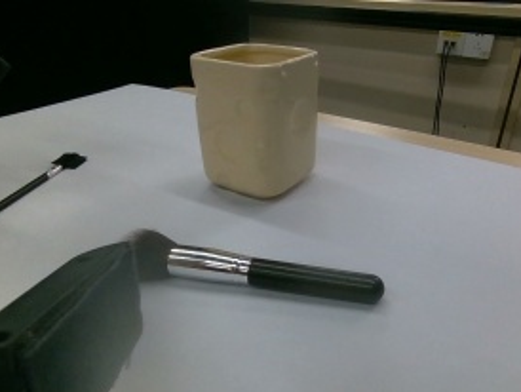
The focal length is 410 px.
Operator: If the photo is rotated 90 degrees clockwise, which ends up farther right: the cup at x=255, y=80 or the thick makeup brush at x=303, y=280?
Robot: the cup
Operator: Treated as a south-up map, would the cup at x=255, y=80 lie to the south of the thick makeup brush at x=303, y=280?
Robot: yes
